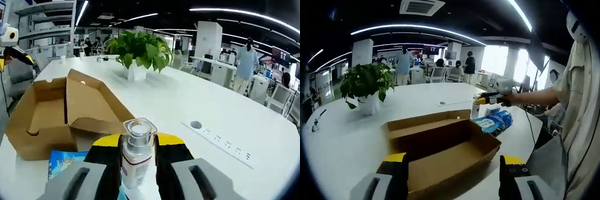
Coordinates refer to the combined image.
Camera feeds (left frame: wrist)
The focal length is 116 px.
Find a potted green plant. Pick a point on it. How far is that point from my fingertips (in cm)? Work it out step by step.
Where the fingertips would meet: at (148, 130), depth ~ 12.8 cm
Potted green plant: at (140, 53), depth ~ 57.2 cm
Ahead = object depth - fingertip depth = 57.2 - 12.8 = 44.4 cm
Right of the fingertips ~ 0.1 cm
Down from the fingertips ~ -21.0 cm
Straight-line distance = sqrt(ahead**2 + right**2 + down**2) = sqrt(44.4**2 + 0.1**2 + (-21.0)**2) = 49.1 cm
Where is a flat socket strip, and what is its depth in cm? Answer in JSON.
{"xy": [220, 140], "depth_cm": 23.8}
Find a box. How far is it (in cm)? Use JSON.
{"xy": [56, 113], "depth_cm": 30.2}
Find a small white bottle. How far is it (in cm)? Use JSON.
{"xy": [136, 165], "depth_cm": 9.5}
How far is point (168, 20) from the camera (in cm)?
513.9
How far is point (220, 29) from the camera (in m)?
4.118
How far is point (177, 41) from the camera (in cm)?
528.5
